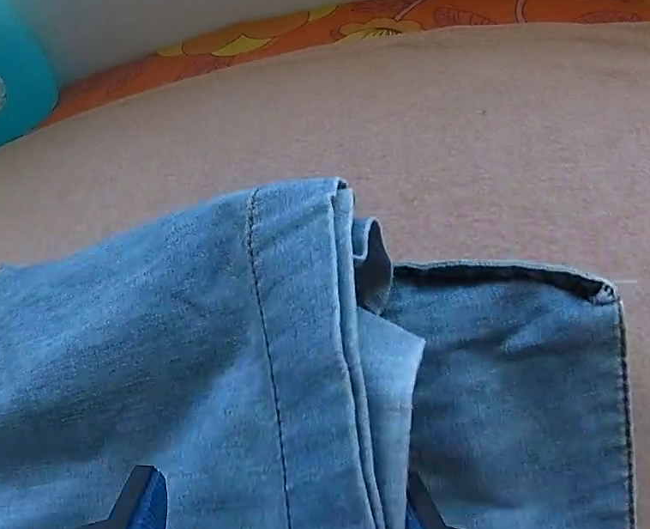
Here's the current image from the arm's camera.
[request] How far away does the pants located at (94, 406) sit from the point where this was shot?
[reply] 6.6 in or so.
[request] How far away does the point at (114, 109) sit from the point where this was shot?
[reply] 14.5 in or so.
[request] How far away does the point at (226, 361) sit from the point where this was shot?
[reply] 6.4 in or so.
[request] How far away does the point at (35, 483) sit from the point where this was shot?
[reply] 6.2 in or so.
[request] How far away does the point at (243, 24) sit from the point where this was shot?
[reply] 15.7 in or so.
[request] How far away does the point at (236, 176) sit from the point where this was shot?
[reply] 10.9 in or so.
